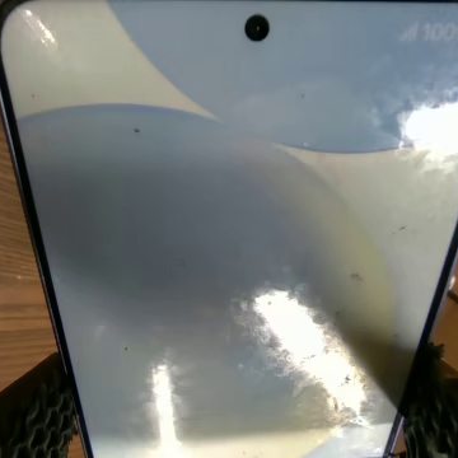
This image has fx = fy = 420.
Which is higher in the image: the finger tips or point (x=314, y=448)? the finger tips
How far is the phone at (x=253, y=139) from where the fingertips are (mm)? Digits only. 57
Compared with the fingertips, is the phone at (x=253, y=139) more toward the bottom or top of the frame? top
